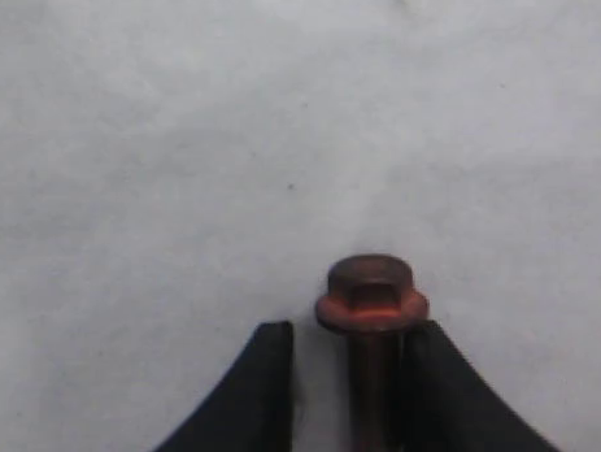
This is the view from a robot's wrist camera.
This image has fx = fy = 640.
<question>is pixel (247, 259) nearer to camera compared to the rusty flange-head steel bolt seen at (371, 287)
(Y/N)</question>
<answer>N.</answer>
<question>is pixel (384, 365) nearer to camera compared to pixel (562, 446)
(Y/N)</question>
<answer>Y.</answer>
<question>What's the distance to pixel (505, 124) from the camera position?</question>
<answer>Roughly 128 millimetres.</answer>
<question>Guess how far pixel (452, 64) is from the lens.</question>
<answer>Roughly 126 millimetres.</answer>
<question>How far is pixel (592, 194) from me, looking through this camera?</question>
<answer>Roughly 130 millimetres.</answer>
